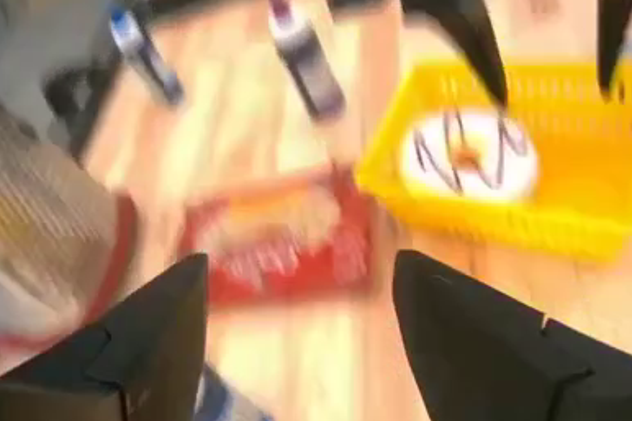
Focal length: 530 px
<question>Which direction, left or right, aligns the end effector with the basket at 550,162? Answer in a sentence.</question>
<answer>Relative to the gripper, the basket at 550,162 is on the right.</answer>
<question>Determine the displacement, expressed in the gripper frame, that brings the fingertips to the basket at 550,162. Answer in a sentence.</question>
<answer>Measured from the fingertips in the gripper's frame, the basket at 550,162 lies 7.0 inches right, 2.0 inches down and 9.1 inches forward.</answer>
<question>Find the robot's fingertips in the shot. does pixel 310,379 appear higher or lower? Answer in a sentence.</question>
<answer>In the shot, pixel 310,379 appears lower than the robot's fingertips.</answer>
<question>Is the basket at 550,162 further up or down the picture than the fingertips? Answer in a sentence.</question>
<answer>In the picture, the basket at 550,162 appears further up.</answer>
